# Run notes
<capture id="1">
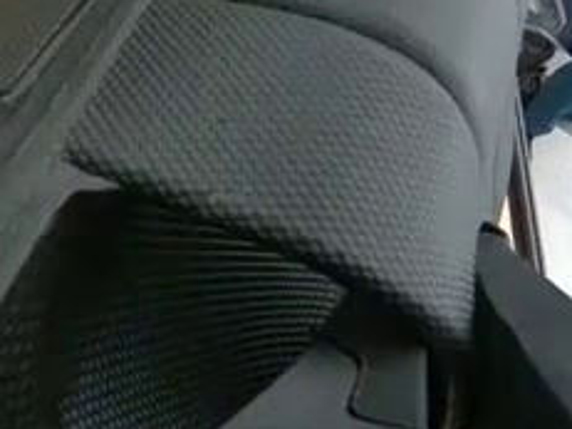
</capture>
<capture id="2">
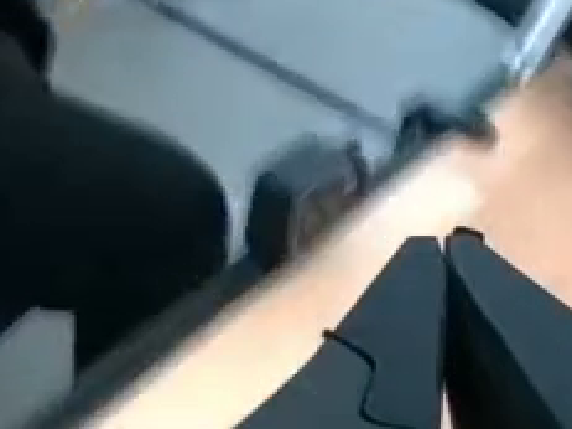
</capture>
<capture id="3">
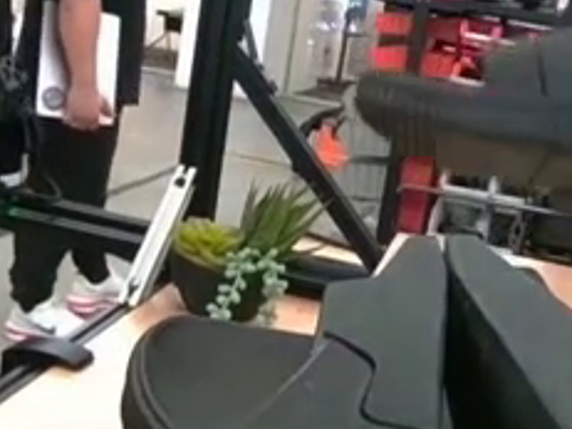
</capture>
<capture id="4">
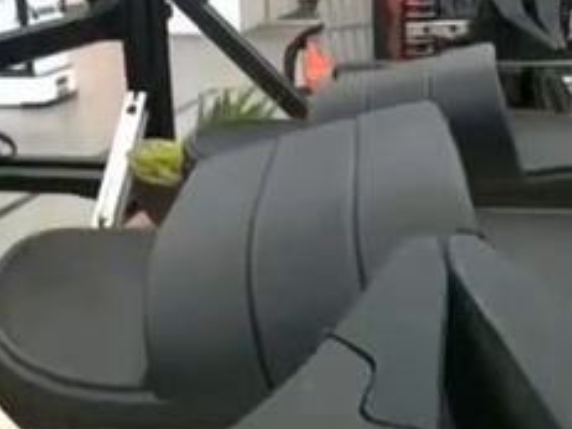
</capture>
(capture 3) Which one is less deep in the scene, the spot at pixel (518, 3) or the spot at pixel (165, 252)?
The spot at pixel (165, 252).
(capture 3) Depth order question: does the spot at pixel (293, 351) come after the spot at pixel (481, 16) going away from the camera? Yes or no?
no
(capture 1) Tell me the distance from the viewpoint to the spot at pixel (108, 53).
Around 9.7 centimetres.
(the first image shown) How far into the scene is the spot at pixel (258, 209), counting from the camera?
Around 8.3 centimetres.
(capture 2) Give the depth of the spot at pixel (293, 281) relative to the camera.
Estimated at 37.2 centimetres.
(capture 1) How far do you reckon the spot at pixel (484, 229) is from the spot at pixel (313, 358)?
Around 4.1 centimetres.
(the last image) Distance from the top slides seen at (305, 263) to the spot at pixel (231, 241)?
I'd say 1.9 centimetres.
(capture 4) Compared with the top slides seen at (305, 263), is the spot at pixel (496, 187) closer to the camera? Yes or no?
no
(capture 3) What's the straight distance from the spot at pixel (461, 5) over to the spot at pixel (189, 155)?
Estimated: 173.4 centimetres.
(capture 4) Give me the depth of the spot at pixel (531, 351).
That's 7.1 centimetres.
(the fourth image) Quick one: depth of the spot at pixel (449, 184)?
Maybe 16.5 centimetres.
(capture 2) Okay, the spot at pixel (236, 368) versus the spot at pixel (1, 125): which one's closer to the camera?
The spot at pixel (236, 368) is nearer.
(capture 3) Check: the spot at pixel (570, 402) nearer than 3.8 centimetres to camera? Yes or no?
no
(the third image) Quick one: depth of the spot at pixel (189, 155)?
I'd say 77.7 centimetres.
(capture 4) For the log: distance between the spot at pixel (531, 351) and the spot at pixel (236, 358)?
Approximately 9.5 centimetres.
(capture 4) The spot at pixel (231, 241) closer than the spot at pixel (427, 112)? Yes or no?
yes
